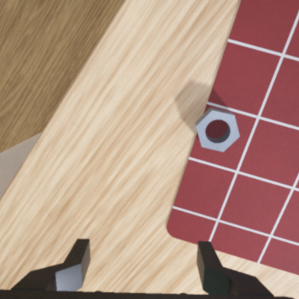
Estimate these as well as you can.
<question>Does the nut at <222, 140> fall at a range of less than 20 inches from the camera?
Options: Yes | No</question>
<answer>Yes</answer>
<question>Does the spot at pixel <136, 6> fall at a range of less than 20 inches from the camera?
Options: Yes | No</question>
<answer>Yes</answer>
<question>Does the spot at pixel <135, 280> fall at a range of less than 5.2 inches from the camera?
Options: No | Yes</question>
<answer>No</answer>
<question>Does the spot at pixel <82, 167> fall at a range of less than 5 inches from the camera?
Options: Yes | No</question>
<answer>No</answer>
